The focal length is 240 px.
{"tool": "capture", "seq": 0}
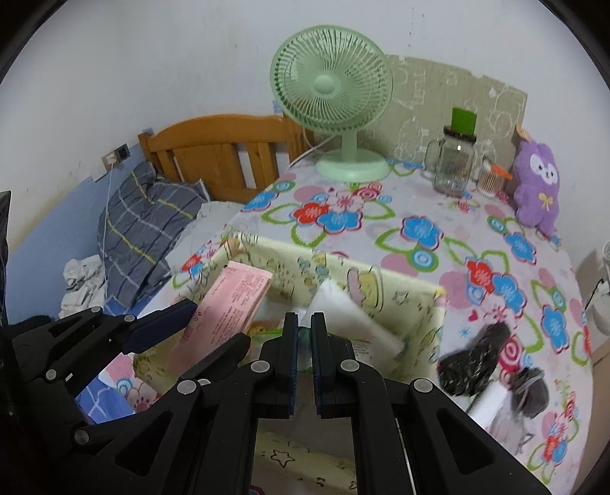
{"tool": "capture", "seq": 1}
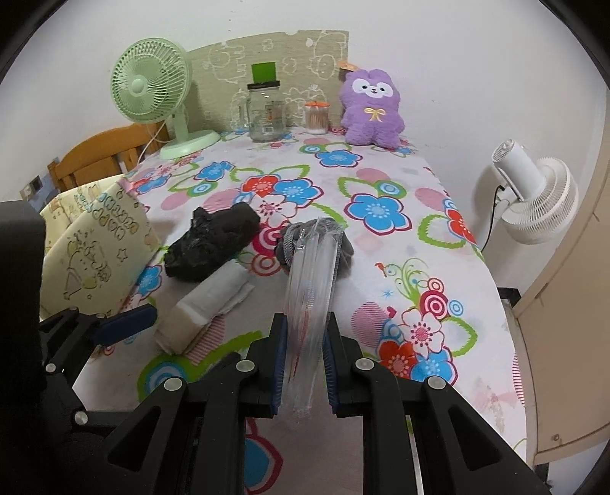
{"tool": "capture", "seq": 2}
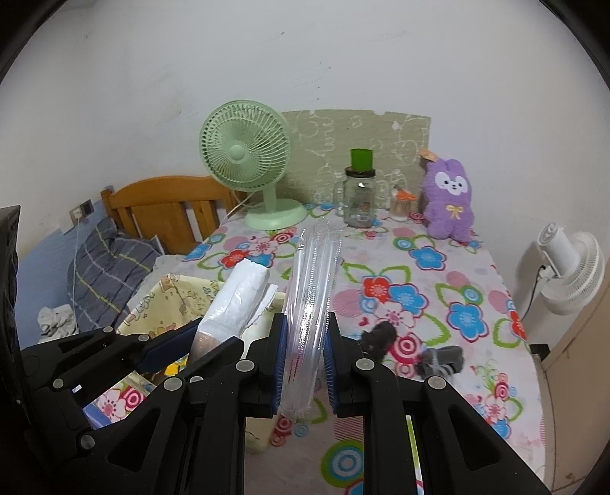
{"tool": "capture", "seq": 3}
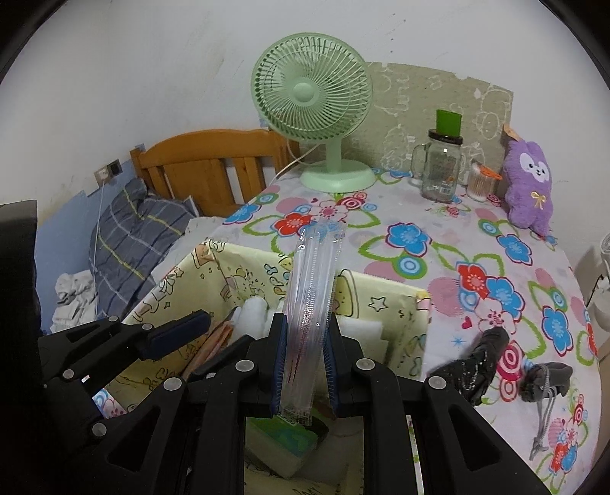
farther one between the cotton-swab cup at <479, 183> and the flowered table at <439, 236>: The cotton-swab cup
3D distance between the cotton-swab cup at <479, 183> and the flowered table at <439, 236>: 224 mm
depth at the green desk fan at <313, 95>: 308 mm
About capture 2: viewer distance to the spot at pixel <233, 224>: 635 mm
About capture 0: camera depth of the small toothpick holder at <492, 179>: 376 mm
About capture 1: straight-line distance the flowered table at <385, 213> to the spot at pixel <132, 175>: 570 mm
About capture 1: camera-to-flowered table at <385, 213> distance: 264 mm
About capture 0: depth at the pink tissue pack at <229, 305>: 145 mm
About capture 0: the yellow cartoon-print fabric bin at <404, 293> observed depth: 170 mm
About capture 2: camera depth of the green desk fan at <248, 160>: 448 mm
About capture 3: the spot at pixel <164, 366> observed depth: 166 mm
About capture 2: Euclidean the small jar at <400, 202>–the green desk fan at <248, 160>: 380 mm
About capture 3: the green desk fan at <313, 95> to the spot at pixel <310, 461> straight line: 456 mm
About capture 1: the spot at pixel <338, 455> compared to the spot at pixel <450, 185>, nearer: The spot at pixel <338, 455>
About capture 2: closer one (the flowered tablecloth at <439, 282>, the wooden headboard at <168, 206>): The flowered tablecloth
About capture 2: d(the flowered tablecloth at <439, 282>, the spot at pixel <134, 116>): 1196 mm
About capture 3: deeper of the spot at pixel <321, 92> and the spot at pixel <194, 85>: The spot at pixel <194, 85>
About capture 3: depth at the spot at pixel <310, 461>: 134 mm
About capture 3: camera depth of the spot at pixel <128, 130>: 848 mm
